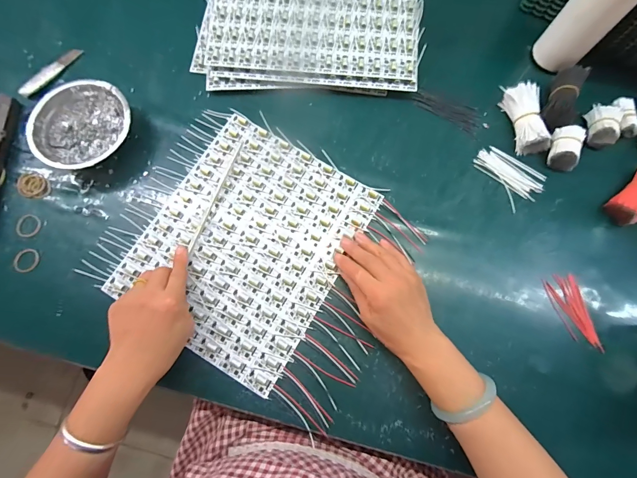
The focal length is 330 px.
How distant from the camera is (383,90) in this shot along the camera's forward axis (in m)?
0.487

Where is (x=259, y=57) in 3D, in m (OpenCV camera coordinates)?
(-0.083, -0.255, 0.469)

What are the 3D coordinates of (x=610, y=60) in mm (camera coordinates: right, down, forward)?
(457, -280, 523)

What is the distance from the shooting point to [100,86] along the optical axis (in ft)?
1.491

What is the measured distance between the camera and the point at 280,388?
386mm

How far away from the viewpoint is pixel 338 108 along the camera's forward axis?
1.589 feet

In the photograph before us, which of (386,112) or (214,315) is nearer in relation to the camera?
(214,315)

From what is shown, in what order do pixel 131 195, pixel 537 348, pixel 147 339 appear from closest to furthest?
pixel 147 339 < pixel 537 348 < pixel 131 195

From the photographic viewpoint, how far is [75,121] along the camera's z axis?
1.545 ft

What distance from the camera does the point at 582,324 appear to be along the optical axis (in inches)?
15.83

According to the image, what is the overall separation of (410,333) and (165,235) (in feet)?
1.061

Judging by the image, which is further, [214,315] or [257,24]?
[257,24]

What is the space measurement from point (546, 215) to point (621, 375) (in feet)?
0.754

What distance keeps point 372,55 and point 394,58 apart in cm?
3.2

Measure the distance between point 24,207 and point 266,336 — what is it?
17.24 inches

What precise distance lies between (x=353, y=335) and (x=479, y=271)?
0.184 metres

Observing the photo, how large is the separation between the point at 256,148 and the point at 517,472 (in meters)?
0.461

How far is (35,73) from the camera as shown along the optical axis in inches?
19.71

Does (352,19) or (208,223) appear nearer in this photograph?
(208,223)

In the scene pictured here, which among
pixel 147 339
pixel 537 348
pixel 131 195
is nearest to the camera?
pixel 147 339

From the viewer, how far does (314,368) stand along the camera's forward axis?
393 millimetres

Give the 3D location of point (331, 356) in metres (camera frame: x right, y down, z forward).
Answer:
(0.016, 0.139, 0.395)

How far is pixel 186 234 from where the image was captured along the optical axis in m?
0.434
